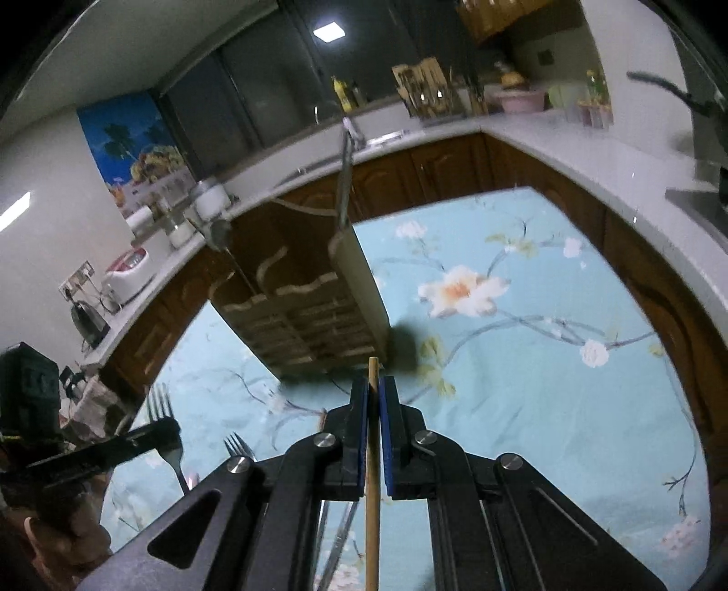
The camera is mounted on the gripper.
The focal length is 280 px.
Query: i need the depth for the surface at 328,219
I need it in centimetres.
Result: That's 24.8 cm.
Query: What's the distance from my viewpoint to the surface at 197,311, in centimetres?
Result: The depth is 119.2 cm.
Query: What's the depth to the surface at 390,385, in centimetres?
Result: Estimated at 11.3 cm.
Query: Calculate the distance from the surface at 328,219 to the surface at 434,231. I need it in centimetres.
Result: It comes to 25.3 cm.
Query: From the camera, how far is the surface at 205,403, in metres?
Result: I'd estimate 0.336 m.
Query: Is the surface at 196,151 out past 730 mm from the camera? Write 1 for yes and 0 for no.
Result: 1
